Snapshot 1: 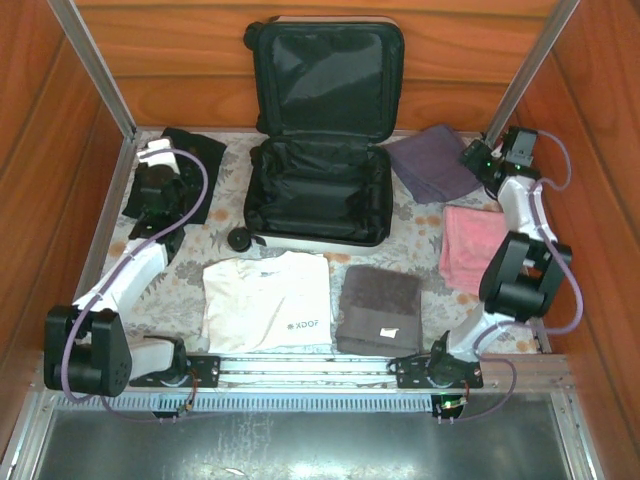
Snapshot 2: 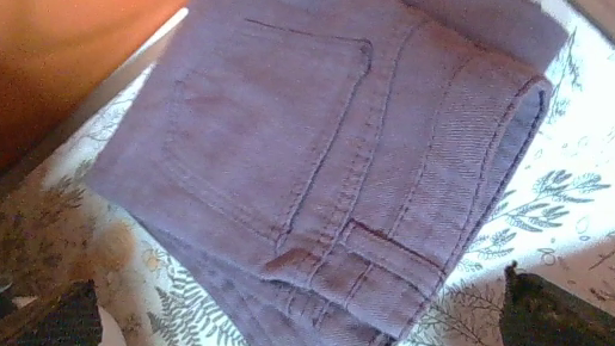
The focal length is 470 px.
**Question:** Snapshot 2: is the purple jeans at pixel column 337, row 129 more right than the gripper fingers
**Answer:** yes

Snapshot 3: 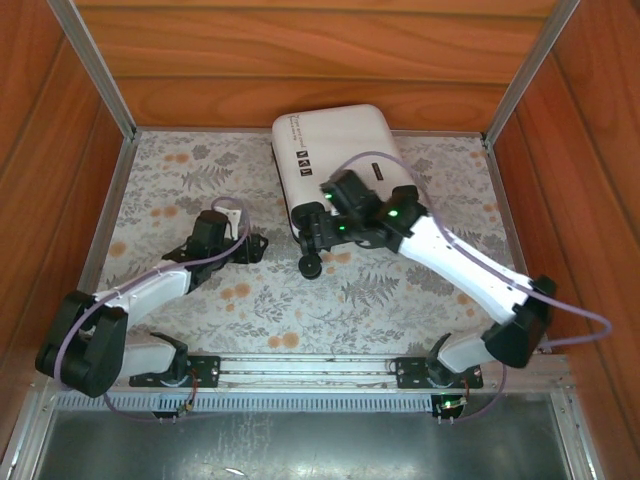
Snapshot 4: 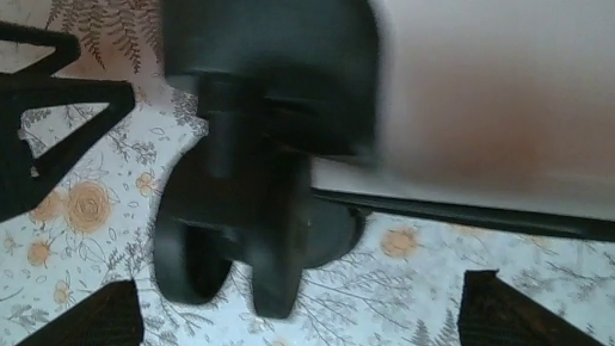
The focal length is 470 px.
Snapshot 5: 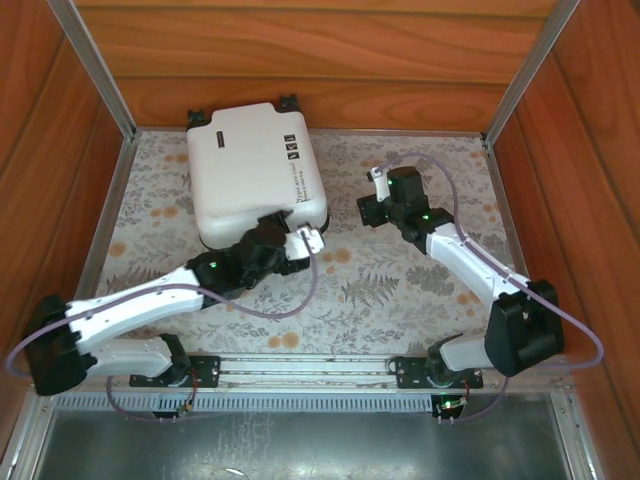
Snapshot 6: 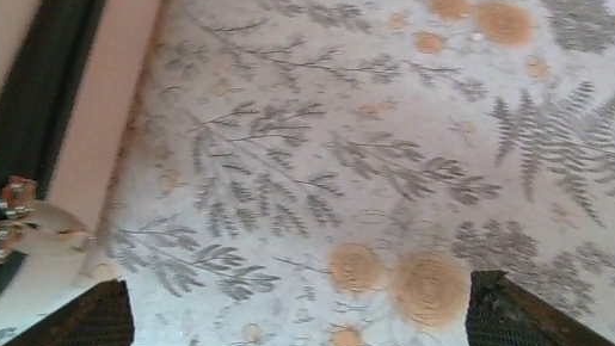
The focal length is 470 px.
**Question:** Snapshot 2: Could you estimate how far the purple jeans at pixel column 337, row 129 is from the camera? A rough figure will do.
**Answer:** about 264 mm

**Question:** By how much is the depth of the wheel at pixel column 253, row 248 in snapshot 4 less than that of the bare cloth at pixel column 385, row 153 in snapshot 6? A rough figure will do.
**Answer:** 148 mm

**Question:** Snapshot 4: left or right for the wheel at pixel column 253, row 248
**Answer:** left

